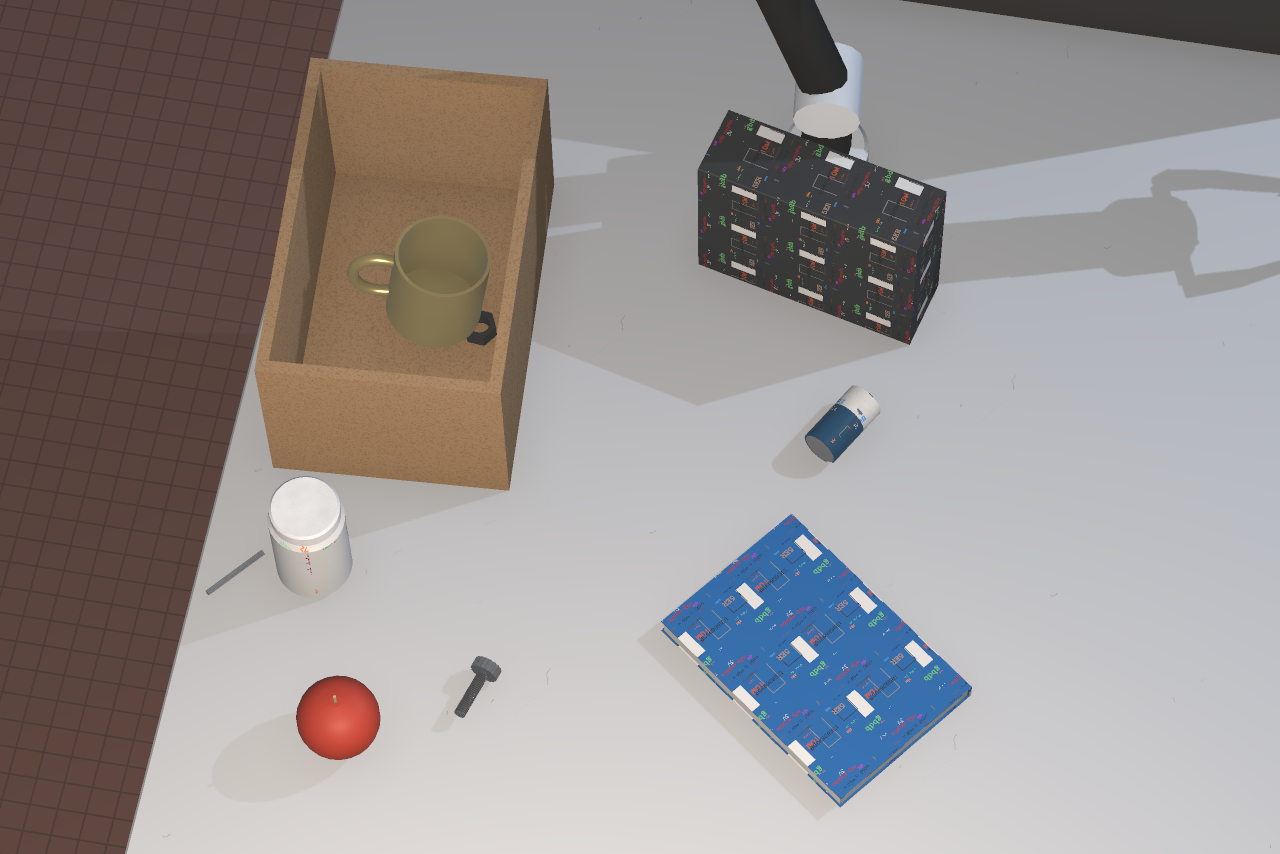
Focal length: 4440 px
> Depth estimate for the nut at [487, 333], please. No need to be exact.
376 cm
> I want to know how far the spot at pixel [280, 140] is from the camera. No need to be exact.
481 cm
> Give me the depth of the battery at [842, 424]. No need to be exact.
370 cm
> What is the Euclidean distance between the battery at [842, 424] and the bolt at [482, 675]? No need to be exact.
37 cm
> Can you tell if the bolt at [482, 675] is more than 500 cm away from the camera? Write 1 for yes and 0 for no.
0
